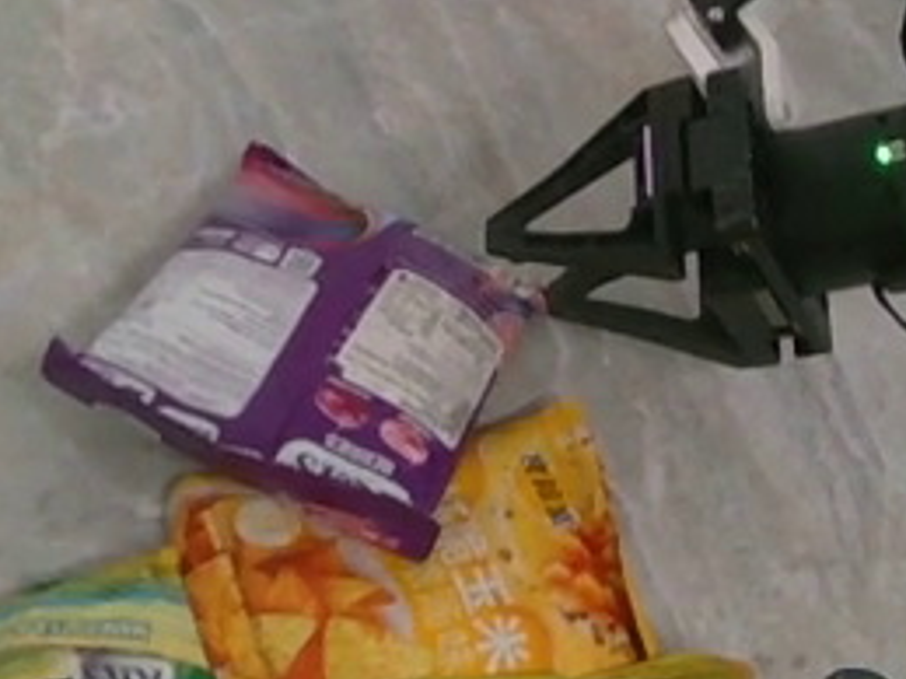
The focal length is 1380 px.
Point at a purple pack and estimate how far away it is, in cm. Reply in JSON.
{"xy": [313, 348], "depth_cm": 45.9}
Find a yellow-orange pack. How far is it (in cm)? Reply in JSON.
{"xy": [313, 617], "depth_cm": 41.3}
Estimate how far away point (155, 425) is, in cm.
44.1
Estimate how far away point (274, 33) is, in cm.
61.7
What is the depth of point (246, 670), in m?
0.41
